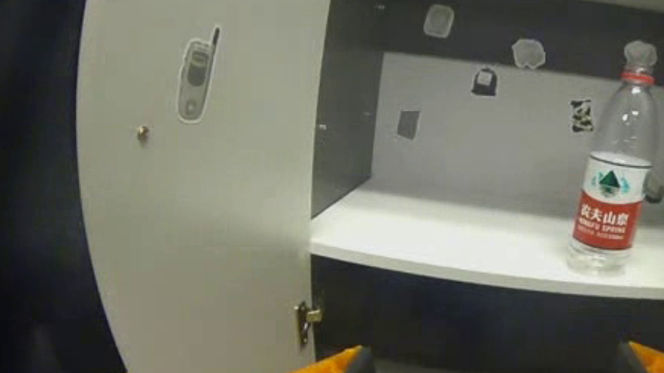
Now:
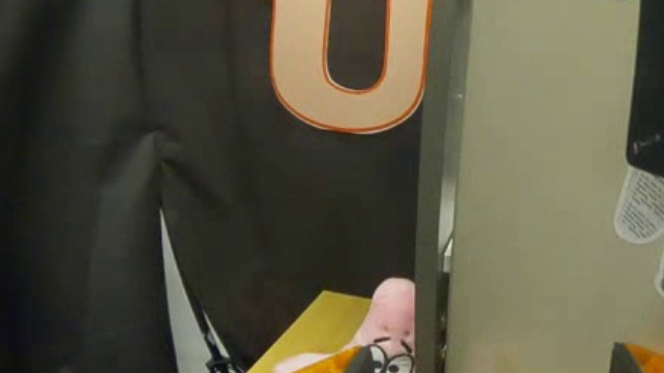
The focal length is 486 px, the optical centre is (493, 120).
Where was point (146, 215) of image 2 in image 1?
hidden
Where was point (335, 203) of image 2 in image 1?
hidden
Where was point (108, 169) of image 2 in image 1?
hidden
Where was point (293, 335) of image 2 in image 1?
hidden
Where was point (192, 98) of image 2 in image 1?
hidden
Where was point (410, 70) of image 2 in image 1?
hidden
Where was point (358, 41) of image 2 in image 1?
hidden
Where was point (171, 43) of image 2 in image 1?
hidden
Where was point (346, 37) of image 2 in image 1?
hidden
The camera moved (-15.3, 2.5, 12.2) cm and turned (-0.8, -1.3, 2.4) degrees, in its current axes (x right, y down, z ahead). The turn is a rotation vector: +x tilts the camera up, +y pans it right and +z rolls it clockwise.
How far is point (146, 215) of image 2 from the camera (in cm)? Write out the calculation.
Match in image 1: hidden, so can't triangulate
Estimated depth ≈ 69.7 cm
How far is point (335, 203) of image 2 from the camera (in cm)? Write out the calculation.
Match in image 1: hidden, so can't triangulate
Estimated depth ≈ 81.6 cm
